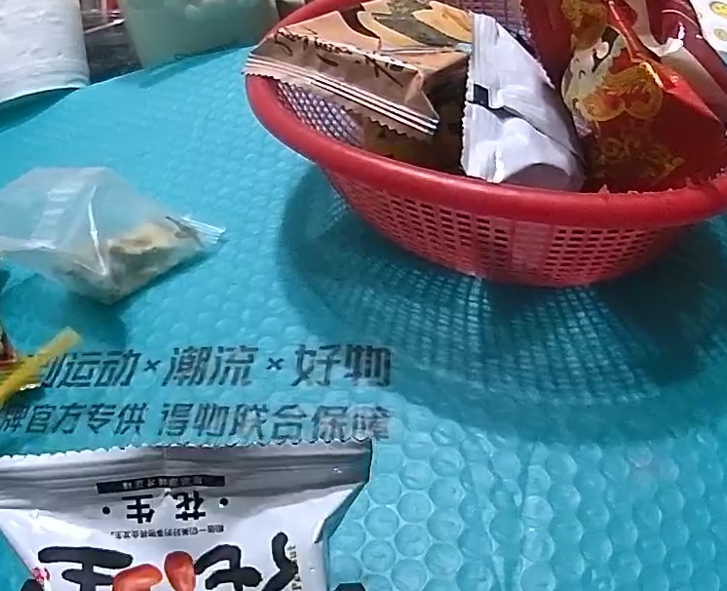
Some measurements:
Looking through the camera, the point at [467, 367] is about 170 mm away.
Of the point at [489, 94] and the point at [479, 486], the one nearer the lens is the point at [479, 486].
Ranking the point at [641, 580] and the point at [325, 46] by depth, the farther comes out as the point at [325, 46].
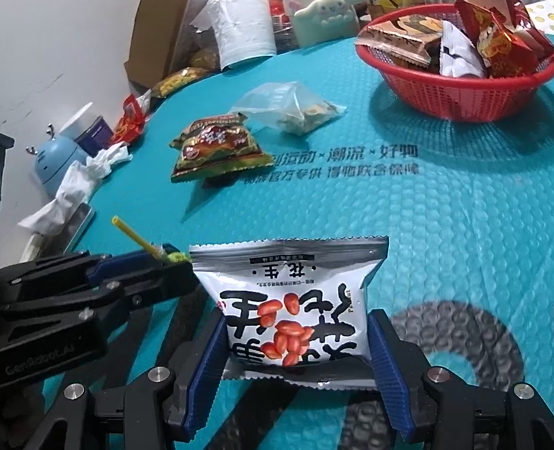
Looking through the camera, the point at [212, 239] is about 220 mm away.
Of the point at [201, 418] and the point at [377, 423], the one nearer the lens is the point at [201, 418].
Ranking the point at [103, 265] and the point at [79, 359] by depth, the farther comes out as the point at [103, 265].
